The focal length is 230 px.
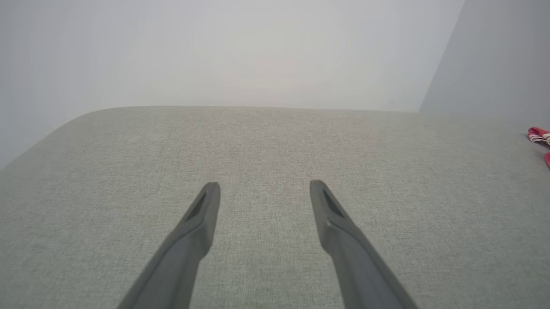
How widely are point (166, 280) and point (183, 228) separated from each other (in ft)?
0.059

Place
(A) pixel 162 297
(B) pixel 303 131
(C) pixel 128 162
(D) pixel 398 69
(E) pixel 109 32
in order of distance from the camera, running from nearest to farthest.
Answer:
(A) pixel 162 297 < (C) pixel 128 162 < (B) pixel 303 131 < (E) pixel 109 32 < (D) pixel 398 69

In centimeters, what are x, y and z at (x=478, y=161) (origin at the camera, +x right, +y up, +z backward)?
(29.6, -1.1, -32.6)

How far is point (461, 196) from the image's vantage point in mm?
266

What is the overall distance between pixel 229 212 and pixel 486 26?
2.790ft

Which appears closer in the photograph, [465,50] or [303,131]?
[303,131]

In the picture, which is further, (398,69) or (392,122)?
(398,69)

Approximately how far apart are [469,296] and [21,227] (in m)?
0.419

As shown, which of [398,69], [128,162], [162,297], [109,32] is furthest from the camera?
[398,69]

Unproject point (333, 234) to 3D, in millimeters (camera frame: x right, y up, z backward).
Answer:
(20, -27, -77)

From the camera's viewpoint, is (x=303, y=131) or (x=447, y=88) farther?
(x=447, y=88)

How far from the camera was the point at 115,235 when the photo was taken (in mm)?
206

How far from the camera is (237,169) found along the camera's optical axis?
283 mm

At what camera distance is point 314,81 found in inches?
26.01

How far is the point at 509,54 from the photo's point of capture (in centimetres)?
64.3

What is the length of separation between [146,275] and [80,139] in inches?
15.72

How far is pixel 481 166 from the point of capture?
0.317 metres

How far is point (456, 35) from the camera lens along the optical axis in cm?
61.5

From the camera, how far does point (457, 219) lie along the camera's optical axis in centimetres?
24.0

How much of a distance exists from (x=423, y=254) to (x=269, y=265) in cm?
14.2

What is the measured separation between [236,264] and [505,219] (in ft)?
0.954

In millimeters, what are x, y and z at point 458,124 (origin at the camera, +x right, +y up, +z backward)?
(357, 59, -437)

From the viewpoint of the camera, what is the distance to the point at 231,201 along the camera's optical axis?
24.3 cm
